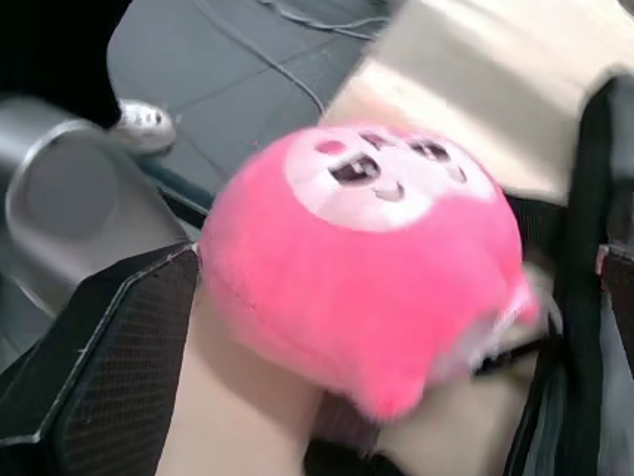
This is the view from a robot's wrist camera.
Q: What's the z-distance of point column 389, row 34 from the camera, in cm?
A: Relative to the camera, point column 389, row 34 sits at a depth of 26 centimetres.
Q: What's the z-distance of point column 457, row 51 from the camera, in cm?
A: Relative to the camera, point column 457, row 51 sits at a depth of 27 centimetres.
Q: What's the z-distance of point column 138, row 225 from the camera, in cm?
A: Relative to the camera, point column 138, row 225 sits at a depth of 40 centimetres.
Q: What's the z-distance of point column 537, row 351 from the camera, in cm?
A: Relative to the camera, point column 537, row 351 sits at a depth of 18 centimetres.
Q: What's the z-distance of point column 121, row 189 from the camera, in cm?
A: Relative to the camera, point column 121, row 189 sits at a depth of 38 centimetres.
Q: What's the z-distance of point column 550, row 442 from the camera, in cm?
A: Relative to the camera, point column 550, row 442 sits at a depth of 16 centimetres.
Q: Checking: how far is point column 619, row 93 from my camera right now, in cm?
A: Point column 619, row 93 appears at a camera distance of 25 centimetres.
